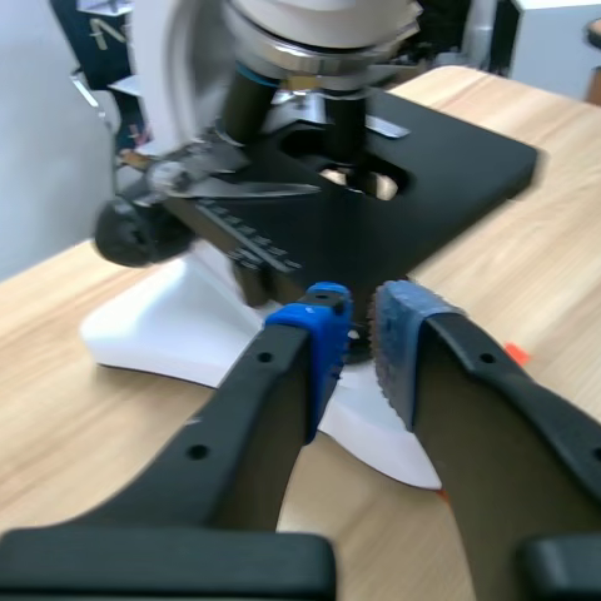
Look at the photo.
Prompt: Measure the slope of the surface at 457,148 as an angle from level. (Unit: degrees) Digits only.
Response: 2

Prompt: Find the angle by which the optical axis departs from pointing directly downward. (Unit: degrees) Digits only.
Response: 45

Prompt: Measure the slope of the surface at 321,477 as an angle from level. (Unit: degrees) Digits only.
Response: 0

